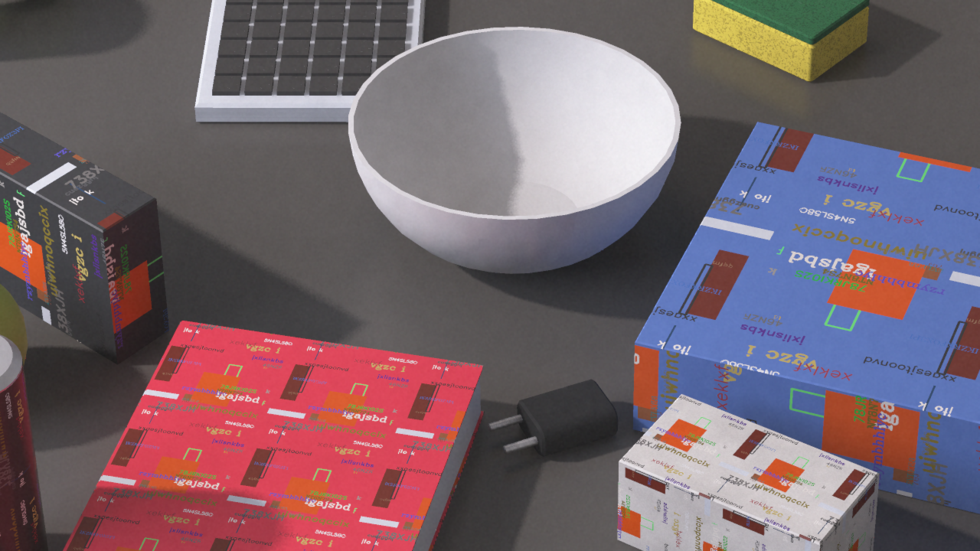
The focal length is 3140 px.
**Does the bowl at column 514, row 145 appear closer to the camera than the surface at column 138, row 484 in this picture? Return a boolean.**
false

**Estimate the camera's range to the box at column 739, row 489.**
approx. 1.51 meters

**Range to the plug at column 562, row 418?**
approx. 1.60 meters

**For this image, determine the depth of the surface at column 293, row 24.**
approx. 1.89 meters

